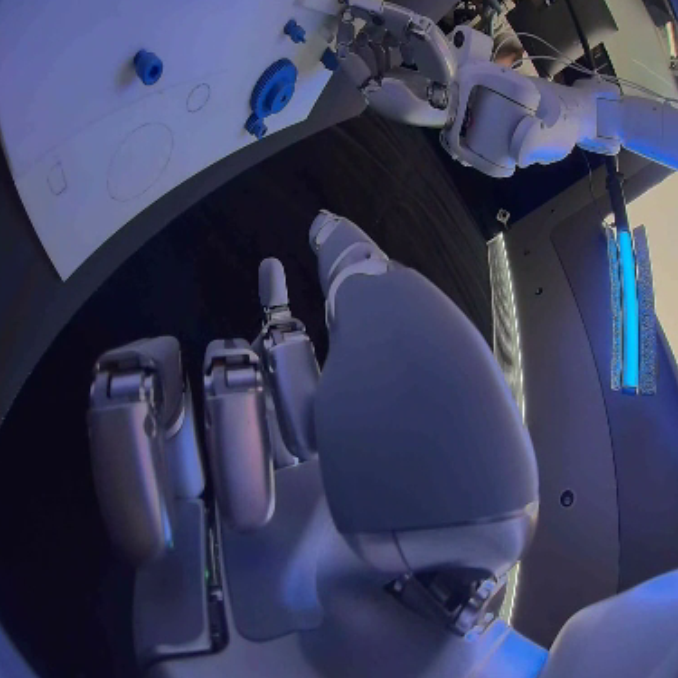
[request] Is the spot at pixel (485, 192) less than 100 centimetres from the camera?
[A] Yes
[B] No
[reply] [B]
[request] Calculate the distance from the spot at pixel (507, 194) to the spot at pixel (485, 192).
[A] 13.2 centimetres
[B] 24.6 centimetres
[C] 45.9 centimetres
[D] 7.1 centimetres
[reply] [B]
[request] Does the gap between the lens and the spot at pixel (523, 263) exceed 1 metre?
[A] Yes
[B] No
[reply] [A]
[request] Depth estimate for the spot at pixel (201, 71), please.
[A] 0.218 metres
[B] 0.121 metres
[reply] [B]
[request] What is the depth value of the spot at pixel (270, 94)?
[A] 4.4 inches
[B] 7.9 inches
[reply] [B]
